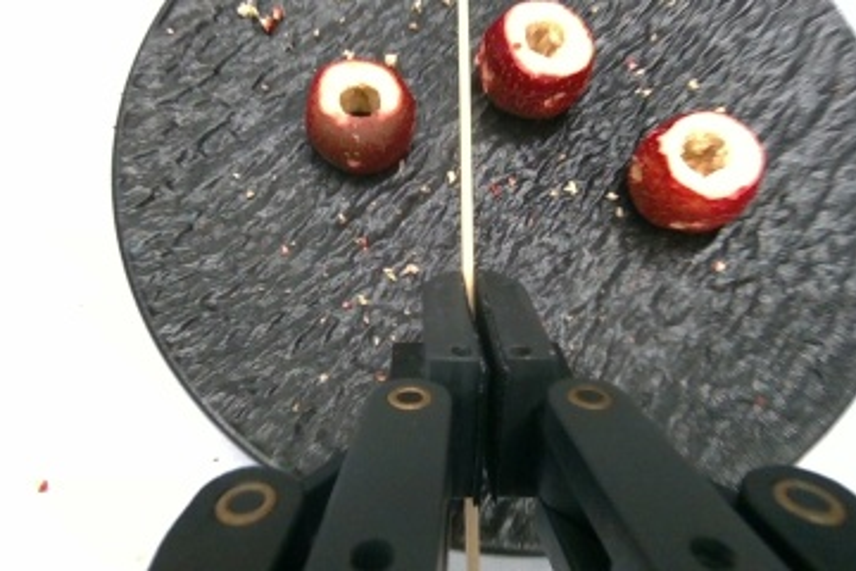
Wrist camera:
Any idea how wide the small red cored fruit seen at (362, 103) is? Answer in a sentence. To fit around the small red cored fruit seen at (362, 103), the fingers should spread 2.9 cm.
